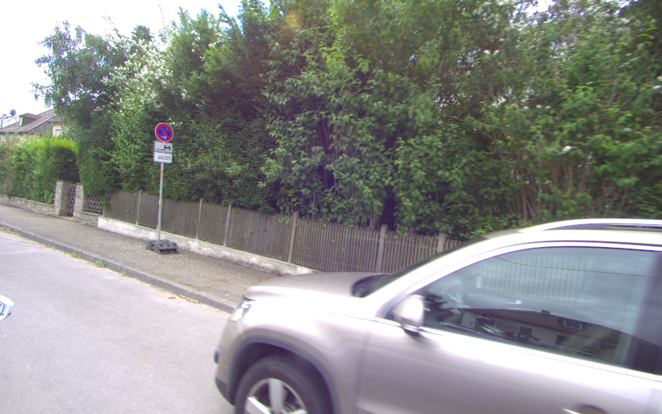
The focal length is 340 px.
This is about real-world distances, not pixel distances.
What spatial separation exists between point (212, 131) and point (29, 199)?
1156 centimetres

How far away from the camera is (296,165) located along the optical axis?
6159 mm

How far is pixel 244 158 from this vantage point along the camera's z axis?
7270 millimetres

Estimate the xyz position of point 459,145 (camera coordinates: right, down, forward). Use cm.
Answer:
(192, -104, 515)

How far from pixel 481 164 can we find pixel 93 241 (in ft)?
29.1

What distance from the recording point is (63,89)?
1037 centimetres

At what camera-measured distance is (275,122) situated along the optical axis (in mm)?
6531

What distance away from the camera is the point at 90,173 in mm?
10450

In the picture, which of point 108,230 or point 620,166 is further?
point 108,230

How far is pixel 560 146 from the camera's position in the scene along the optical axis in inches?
160

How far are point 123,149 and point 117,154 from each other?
791 mm

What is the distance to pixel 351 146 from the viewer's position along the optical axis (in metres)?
5.75

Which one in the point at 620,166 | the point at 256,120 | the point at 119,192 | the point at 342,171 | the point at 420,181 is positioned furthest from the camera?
the point at 119,192

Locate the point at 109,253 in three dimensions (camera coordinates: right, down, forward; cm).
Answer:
(-467, 75, 714)

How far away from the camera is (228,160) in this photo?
7.36 meters

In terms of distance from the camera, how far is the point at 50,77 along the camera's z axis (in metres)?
9.87

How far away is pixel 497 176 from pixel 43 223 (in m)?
12.8

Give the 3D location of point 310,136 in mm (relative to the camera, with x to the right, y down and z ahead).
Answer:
(-406, -1403, 6256)

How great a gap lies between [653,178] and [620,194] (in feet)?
3.40

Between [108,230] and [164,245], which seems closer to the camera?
[164,245]

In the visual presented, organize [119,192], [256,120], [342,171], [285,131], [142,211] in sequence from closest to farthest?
[342,171]
[285,131]
[256,120]
[142,211]
[119,192]

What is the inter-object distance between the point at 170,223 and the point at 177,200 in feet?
2.09

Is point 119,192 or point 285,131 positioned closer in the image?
point 285,131
